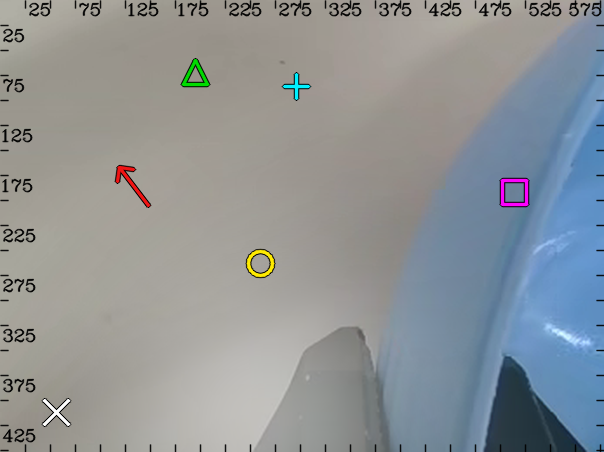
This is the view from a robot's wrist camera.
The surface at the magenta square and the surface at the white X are 0.086 metres apart.
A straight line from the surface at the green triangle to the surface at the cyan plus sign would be 0.021 metres long.
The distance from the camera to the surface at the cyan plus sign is 0.143 metres.
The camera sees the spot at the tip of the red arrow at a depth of 0.128 metres.
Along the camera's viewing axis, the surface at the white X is 0.112 metres out.
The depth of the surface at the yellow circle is 0.130 metres.
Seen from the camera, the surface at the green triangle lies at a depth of 0.138 metres.
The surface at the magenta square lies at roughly 0.059 metres from the camera.
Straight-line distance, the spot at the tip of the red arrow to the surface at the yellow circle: 0.031 metres.
